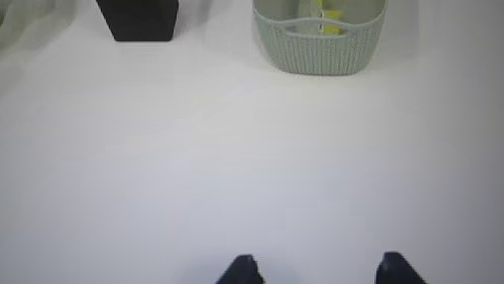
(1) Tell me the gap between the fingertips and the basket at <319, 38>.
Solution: Roughly 44.1 cm.
